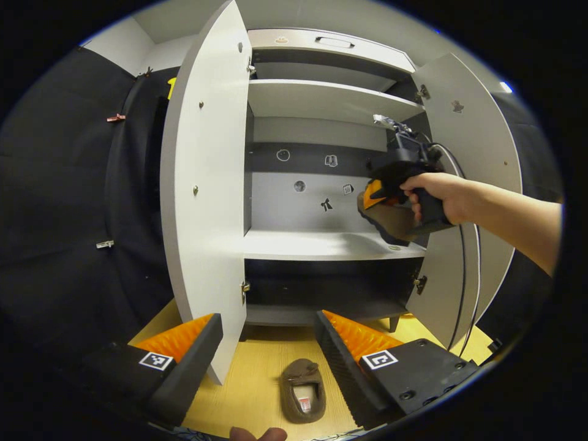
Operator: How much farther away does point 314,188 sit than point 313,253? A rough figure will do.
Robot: 25 centimeters.
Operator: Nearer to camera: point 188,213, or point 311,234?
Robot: Point 188,213.
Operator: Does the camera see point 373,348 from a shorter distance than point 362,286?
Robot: Yes.
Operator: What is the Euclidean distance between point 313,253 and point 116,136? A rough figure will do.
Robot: 112 centimeters.
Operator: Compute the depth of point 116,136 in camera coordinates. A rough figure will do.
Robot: 59 centimeters.
